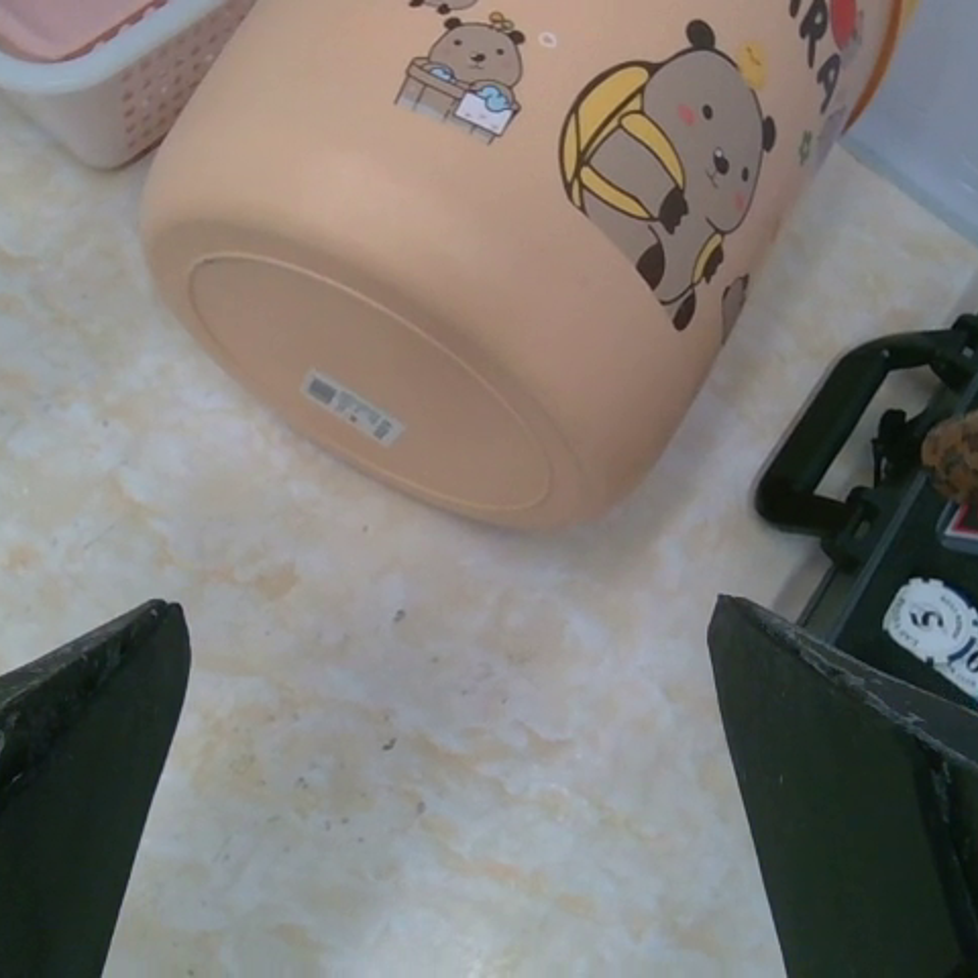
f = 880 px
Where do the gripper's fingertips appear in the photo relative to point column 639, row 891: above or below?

Above.

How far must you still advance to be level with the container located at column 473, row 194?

Approximately 13.2 centimeters.

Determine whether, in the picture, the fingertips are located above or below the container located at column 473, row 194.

Below.

